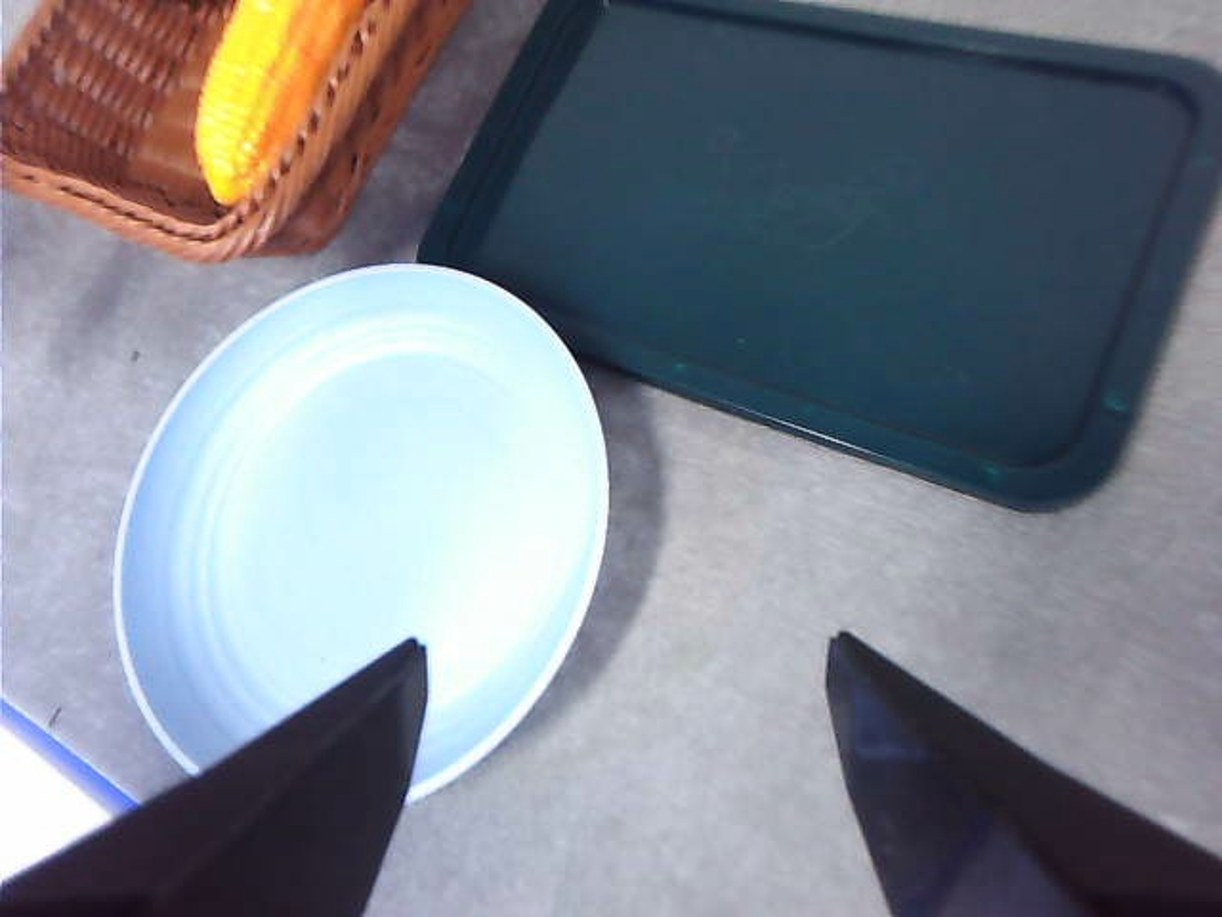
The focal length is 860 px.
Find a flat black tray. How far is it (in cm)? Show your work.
Location: (841, 230)
Edges: (506, 81), (1176, 310)
Span in pixels = √((1176 − 506)² + (310 − 81)²) = 708 px
Actual span ≈ 27.1 cm
Depth = focal length × actual span / span in pixels = 860 × 27.1 / 708 = 32.9 cm
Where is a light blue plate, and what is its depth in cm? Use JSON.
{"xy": [365, 505], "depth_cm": 33.2}
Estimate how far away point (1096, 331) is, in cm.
27.0
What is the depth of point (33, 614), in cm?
36.7
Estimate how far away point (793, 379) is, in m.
0.295
